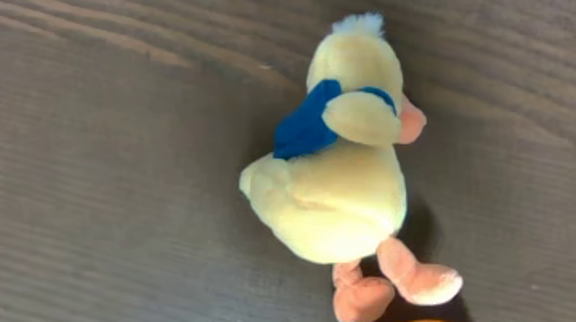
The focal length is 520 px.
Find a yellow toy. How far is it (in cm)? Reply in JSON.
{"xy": [323, 188], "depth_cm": 22.2}
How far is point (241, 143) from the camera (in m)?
0.29
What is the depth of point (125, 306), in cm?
27.4
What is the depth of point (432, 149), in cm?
29.3
